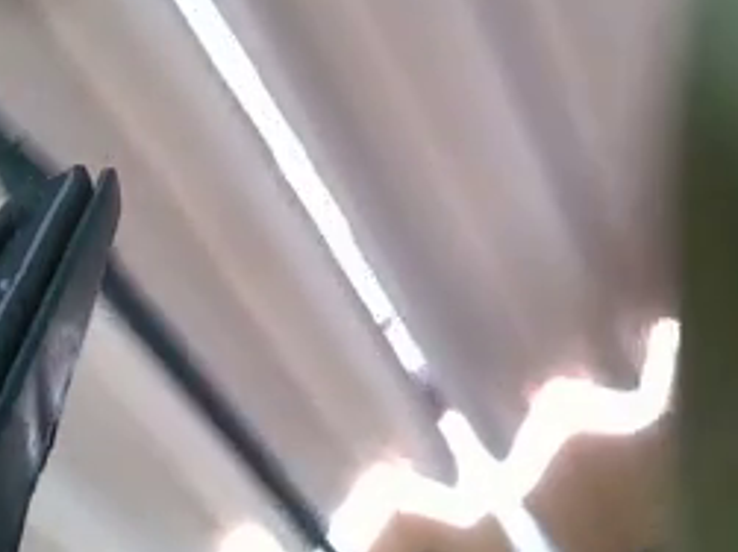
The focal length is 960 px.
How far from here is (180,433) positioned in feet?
3.720

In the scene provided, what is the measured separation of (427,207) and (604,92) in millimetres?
206

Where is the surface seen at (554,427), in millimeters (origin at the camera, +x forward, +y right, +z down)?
(1225, 235, 192)

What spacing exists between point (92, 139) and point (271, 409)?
0.397 m

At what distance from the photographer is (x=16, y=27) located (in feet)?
2.529

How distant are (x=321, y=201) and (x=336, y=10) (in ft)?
0.637

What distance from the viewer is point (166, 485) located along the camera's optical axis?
118.9 cm

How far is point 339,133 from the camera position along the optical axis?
89.2cm

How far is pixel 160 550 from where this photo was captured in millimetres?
1265

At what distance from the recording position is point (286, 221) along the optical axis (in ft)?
3.084

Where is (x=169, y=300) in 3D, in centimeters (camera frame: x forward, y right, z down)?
(97.4, -20.3, 2.4)

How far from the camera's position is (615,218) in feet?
3.354

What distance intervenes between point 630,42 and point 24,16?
536 mm

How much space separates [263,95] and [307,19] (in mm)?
80

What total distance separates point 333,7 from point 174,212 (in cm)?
24.8

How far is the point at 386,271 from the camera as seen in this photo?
1009 millimetres

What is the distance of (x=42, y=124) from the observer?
0.829 m

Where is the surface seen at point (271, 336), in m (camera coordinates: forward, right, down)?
(1.028, -0.104, 0.063)
